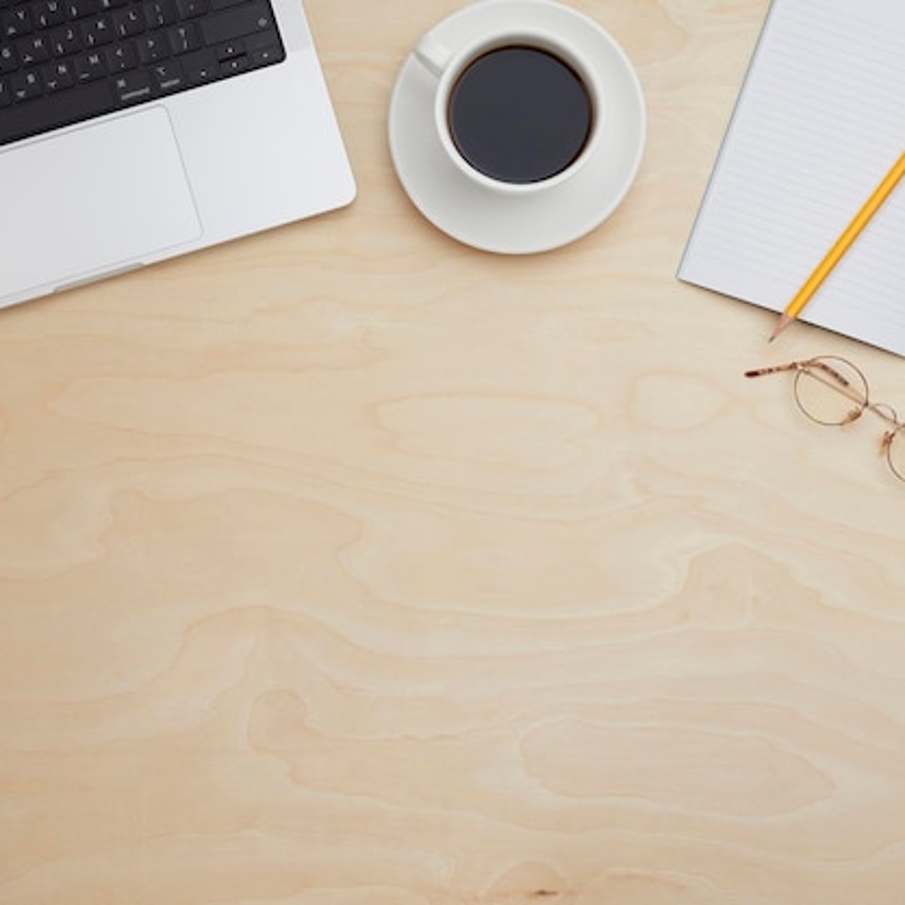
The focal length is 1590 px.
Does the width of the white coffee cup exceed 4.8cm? Yes.
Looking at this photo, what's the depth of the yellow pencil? The yellow pencil appears at a camera distance of 91.5cm.
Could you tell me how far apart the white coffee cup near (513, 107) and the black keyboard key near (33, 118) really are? The direct distance between the white coffee cup near (513, 107) and the black keyboard key near (33, 118) works out to 27.3cm.
